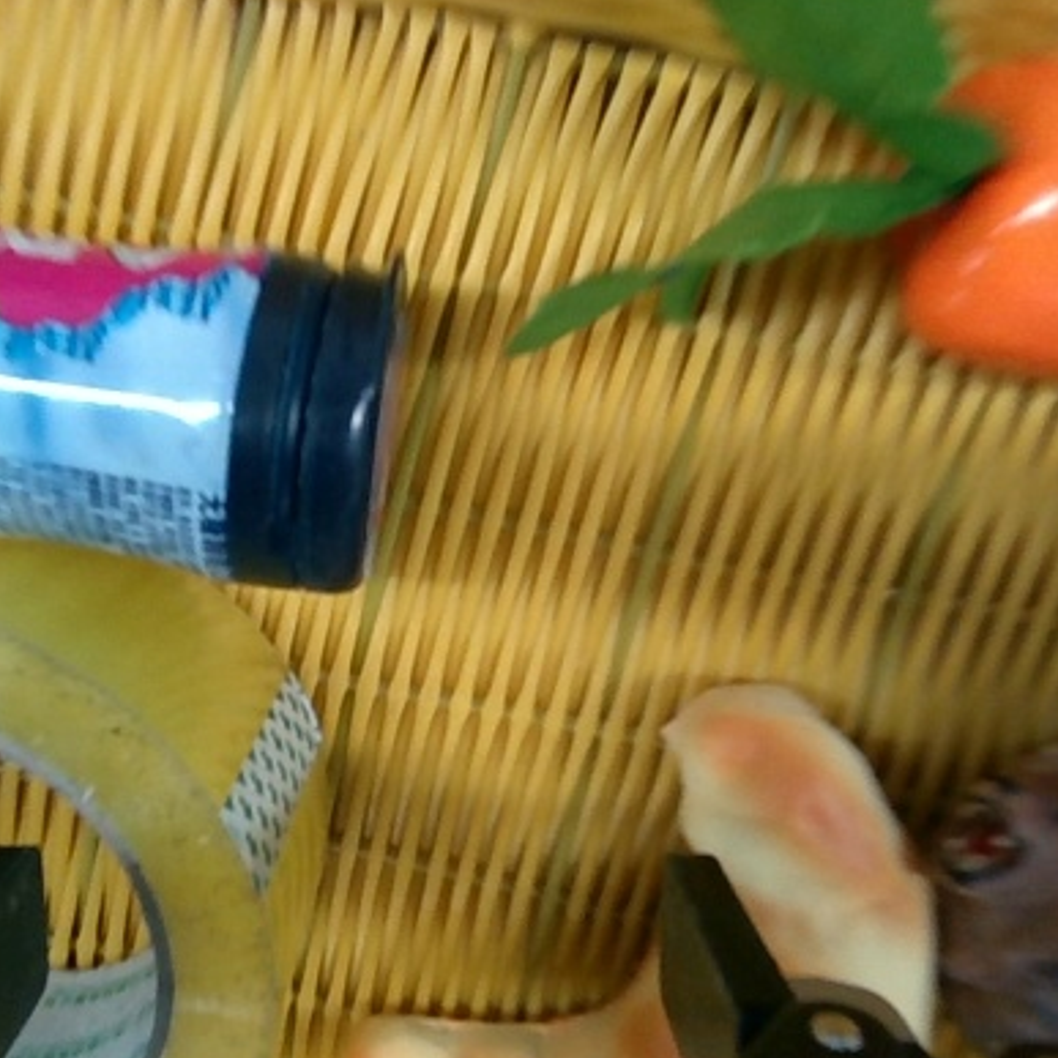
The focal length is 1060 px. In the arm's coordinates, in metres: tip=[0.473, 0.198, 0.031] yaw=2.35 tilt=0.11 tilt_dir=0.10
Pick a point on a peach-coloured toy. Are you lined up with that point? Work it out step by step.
Peach-coloured toy: pixel (785, 846)
Spot straight below the gripper: (385, 783)
Offset right in the picture ≈ 0.066 m
Offset up in the picture ≈ 0.003 m
Picture right, in the arm's axes = (cos(yaw), sin(yaw)) = (cos(2.35), sin(2.35)) = (-0.703, 0.711)
Picture up, in the arm's axes = (-sin(yaw), cos(yaw)) = (-0.711, -0.703)
Move = offset right · picture right + offset up · picture up = 0.066 · (-0.703, 0.711) + 0.003 · (-0.711, -0.703) = (-0.049, 0.045) m
Target = tip + move = (0.473, 0.198) + (-0.049, 0.045) = (0.424, 0.243) m
Distance to move = √((-0.049)² + 0.045²) = 0.067 m
Lined up (within 0.02 m)? 0.067 ≥ 0.02, so no
